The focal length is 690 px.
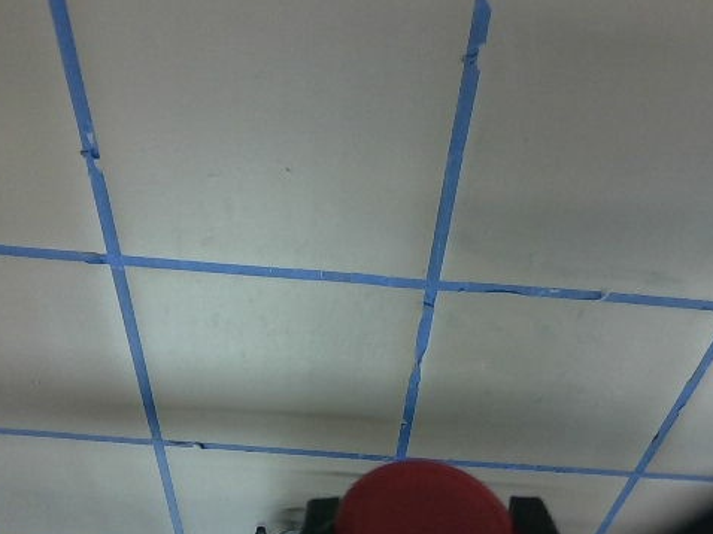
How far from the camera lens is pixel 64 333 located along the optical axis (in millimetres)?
577

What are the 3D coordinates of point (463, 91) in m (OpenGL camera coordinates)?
(0.064, 0.106, -0.419)

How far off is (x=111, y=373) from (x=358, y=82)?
1.163 feet

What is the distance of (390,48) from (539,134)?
110 millimetres

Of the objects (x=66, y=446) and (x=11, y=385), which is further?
(x=66, y=446)

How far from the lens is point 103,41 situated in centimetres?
40.8

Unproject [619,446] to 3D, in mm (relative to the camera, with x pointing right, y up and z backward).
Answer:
(252, -172, -651)

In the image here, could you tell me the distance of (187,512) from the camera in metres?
0.767

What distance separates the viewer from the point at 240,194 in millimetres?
476

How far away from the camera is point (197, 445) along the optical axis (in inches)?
26.71

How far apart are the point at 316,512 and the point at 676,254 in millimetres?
439

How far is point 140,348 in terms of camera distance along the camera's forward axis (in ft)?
1.924

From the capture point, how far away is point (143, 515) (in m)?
0.774

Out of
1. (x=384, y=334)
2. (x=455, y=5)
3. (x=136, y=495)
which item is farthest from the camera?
(x=136, y=495)

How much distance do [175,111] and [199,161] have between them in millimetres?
38

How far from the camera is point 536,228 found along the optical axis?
0.484m

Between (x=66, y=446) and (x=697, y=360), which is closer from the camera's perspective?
(x=697, y=360)

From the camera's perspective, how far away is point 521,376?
0.589 metres

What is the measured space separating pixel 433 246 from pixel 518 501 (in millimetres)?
369

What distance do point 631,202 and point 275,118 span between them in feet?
0.800

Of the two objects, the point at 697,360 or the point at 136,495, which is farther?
the point at 136,495

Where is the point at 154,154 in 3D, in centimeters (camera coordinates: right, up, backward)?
(-13.3, 7.4, -45.8)

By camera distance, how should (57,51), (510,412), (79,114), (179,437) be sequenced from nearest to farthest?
1. (57,51)
2. (79,114)
3. (510,412)
4. (179,437)
